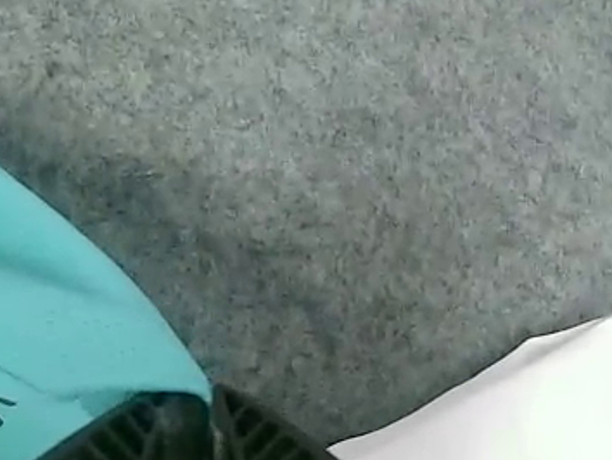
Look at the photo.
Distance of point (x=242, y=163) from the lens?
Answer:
275 mm
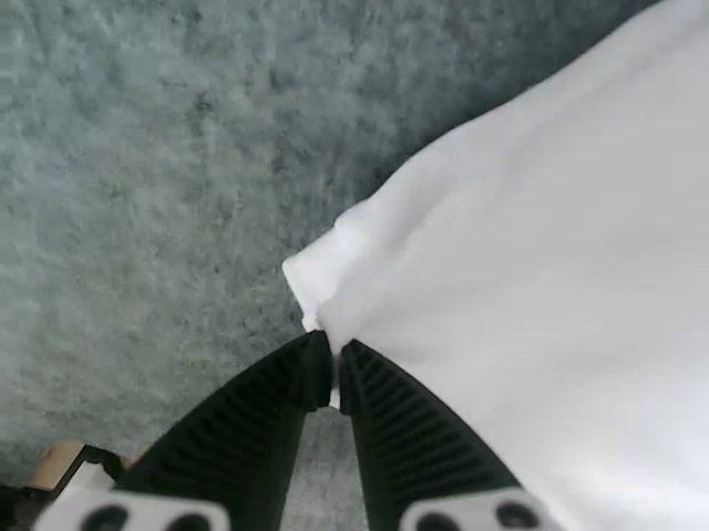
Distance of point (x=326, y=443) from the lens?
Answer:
231 mm
